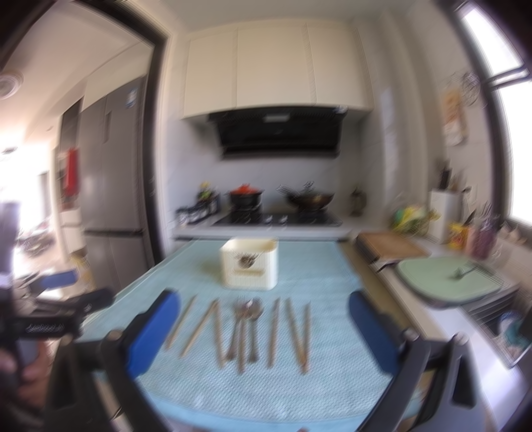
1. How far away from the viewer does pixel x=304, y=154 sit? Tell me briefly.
Looks like 142.0 centimeters.
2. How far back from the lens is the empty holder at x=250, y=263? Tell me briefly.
About 58.3 centimeters from the camera.
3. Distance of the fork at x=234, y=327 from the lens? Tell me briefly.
It's about 43.0 centimeters away.
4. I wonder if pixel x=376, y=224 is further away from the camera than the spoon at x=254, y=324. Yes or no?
yes
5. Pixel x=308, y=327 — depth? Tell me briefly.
Depth: 42.3 centimeters.
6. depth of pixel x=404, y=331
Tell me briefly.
Pixel x=404, y=331 sits about 6.8 centimeters away.
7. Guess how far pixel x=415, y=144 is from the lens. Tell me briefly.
Depth: 84.8 centimeters.
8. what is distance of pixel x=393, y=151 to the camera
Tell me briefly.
94.2 centimeters.
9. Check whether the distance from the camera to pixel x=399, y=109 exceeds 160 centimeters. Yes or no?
no
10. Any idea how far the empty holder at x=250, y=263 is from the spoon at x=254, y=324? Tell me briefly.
About 18.6 centimeters apart.
